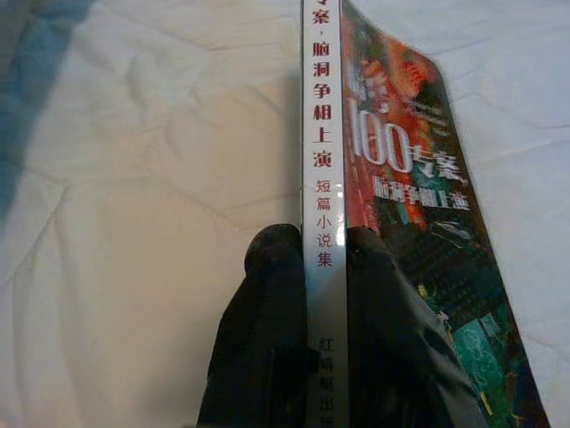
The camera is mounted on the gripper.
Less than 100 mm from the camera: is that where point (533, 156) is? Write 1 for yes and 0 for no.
0
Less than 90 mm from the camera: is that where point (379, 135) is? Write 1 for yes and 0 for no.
0
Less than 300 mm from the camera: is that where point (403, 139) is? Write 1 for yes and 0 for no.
1
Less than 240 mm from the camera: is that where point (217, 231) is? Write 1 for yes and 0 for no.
1
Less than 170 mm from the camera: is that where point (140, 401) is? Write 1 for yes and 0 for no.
1
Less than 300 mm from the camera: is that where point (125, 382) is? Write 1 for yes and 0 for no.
1
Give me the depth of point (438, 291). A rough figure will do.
roughly 142 mm
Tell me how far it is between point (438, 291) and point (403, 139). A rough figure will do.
roughly 68 mm
